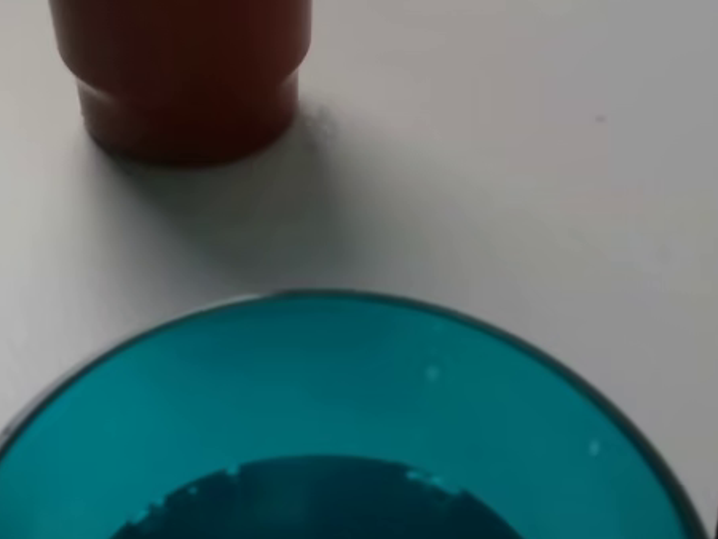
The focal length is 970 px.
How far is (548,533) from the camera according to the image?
0.117 meters

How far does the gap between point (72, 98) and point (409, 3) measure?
0.134m

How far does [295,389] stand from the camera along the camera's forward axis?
4.73 inches

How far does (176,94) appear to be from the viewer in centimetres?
26.4

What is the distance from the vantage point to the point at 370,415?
0.123m

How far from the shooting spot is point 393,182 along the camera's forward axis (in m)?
0.287

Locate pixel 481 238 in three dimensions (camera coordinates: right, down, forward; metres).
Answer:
(0.034, -0.009, 0.270)

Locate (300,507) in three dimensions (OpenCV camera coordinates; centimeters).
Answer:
(-0.8, 3.2, 13.2)

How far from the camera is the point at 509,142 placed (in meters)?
0.305

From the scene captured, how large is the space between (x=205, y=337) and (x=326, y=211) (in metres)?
0.169

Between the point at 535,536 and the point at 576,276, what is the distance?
14.9 centimetres

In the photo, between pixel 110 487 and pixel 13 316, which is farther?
pixel 13 316

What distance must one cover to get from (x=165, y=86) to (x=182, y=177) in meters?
0.030

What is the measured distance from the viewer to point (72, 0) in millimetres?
246

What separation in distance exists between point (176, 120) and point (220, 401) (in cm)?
16.9

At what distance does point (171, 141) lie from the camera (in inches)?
10.88

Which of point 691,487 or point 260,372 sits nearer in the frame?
point 260,372

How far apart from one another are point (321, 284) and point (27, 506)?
0.522ft

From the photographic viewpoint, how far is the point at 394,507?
13.1 centimetres

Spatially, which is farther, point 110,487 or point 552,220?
point 552,220

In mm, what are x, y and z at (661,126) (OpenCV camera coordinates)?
(95, -45, 315)
